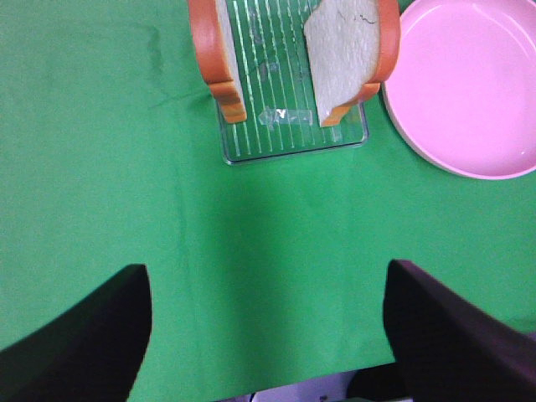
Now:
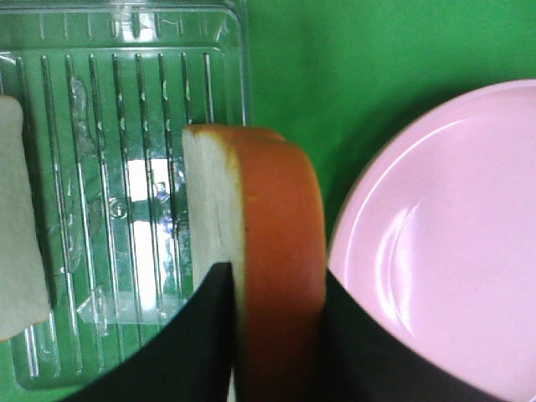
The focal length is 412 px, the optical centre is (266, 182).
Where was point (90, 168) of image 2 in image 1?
[258, 44]
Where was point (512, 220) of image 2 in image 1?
[474, 61]
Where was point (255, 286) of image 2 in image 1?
moved
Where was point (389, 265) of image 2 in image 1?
[414, 84]
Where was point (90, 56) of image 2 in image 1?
out of view
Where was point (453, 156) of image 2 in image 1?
[436, 27]
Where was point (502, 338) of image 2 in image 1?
[483, 127]
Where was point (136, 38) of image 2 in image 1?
out of view
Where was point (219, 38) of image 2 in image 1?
out of view
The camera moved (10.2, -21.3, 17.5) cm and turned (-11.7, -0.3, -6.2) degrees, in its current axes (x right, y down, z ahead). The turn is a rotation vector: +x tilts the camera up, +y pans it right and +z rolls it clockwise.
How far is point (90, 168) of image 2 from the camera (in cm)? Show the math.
Match in image 1: (258, 44)
Lens distortion: small
With the camera's turn undone = (258, 44) rotated by (11.7, 0.3, 6.2) degrees = (281, -58)
Disparity in y = -58 − 168 = -226 px
Pixels from centre = -58 − 182 = -240 px
Depth = (focal length × move down − pixels from centre × move ahead) / disparity = (412 × (-21.3) − (-240) × 17.5) / (-226) = (-8775.6 − (-4200)) / (-226) = -4575.6 / (-226) = 20.2 cm
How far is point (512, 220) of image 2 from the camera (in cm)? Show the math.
Match in image 1: (474, 61)
Lens distortion: small
With the camera's turn undone = (474, 61) rotated by (11.7, 0.3, 6.2) degrees = (511, -12)
Disparity in y = -12 − 220 = -232 px
Pixels from centre = -12 − 182 = -194 px
Depth = (focal length × move down − pixels from centre × move ahead) / disparity = (412 × (-21.3) − (-194) × 17.5) / (-232) = (-8775.6 − (-3395)) / (-232) = -5380.6 / (-232) = 23.2 cm
